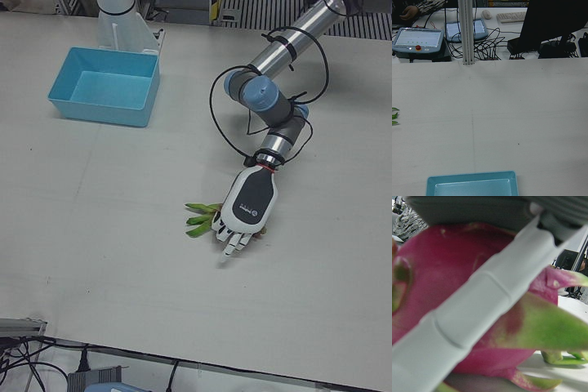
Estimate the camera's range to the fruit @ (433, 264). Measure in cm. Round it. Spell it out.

Nine centimetres.

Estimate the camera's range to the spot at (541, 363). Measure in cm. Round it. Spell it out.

Eighteen centimetres.

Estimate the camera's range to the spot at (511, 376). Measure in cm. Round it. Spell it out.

Thirteen centimetres.

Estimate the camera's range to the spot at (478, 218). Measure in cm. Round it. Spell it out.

Nine centimetres.

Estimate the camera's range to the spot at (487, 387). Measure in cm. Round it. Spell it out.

Thirteen centimetres.

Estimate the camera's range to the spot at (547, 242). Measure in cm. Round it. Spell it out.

Seven centimetres.

